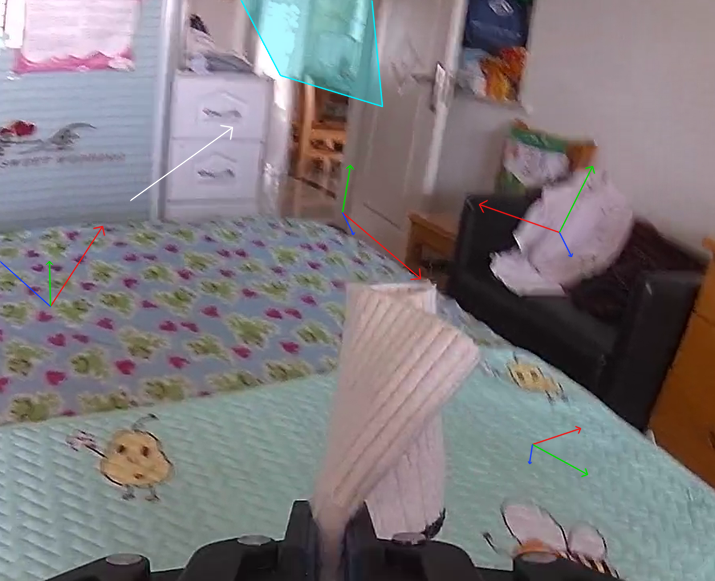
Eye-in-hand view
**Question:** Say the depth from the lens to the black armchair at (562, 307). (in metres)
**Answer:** Approx. 1.50 meters.

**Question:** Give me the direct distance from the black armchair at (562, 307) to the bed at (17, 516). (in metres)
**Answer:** Approx. 1.36 meters.

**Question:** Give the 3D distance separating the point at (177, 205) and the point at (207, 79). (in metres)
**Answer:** Approx. 0.48 meters.

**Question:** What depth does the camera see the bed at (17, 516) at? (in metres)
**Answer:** Approx. 0.46 meters.

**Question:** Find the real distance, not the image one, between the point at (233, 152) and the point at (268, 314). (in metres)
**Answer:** Approx. 1.41 meters.

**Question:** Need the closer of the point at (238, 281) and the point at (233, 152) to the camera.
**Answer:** The point at (238, 281).

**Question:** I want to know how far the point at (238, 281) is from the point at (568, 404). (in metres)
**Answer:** Approx. 0.60 meters.

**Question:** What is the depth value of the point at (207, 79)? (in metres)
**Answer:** Approx. 2.04 meters.

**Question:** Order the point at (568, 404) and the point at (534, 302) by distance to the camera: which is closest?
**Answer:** The point at (568, 404).

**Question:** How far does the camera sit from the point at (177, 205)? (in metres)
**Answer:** Approx. 2.15 meters.

